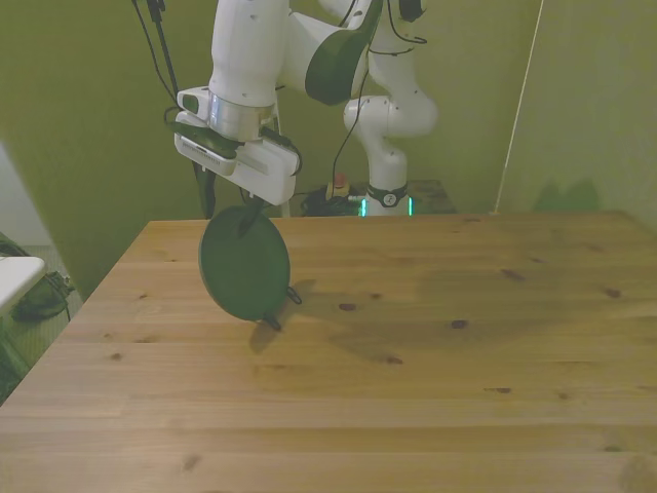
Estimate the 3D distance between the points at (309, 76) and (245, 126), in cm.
10.8
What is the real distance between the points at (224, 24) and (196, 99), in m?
0.11
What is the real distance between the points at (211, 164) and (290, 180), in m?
0.12
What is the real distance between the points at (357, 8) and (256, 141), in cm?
25.4
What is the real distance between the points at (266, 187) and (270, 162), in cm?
3.8
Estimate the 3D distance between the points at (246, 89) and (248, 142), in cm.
7.2
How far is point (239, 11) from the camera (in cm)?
43.5
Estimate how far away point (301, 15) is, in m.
0.53
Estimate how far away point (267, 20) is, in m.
0.44
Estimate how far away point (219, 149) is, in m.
0.57
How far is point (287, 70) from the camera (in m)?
0.53
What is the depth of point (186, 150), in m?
0.60
